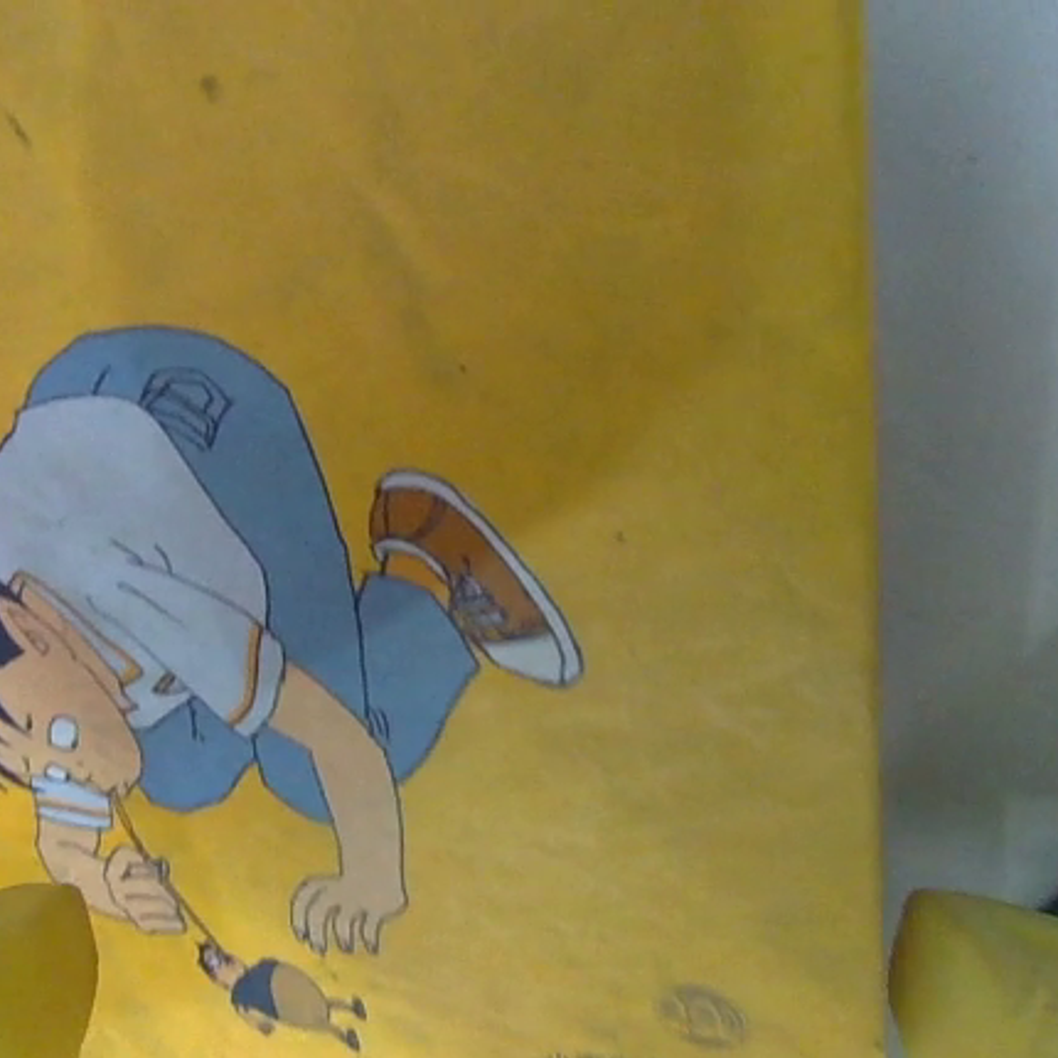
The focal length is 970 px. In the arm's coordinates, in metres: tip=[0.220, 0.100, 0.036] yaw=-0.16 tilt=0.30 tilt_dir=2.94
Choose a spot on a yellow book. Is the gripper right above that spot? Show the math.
Yellow book: pixel (284, 444)
Going straight down, the gripper lands at: (525, 857)
Offset right in the picture ~ -0.025 m
Offset up in the picture ~ 0.043 m
Picture right, in the arm's axes = (cos(yaw), sin(yaw)) = (cos(-0.16), sin(-0.16)) = (0.987, -0.159)
Picture up, in the arm's axes = (-sin(yaw), cos(yaw)) = (0.159, 0.987)
Move = offset right * picture right + offset up * picture up = -0.025 * (0.987, -0.159) + 0.043 * (0.159, 0.987) = (-0.018, 0.046) m
Goal = tip + move = (0.220, 0.100) + (-0.018, 0.046) = (0.202, 0.146) m
Length of the move = sqrt((-0.018)**2 + 0.046**2) = 0.049 m
Lined up (within 0.02 m)? 0.049 >= 0.02, so no
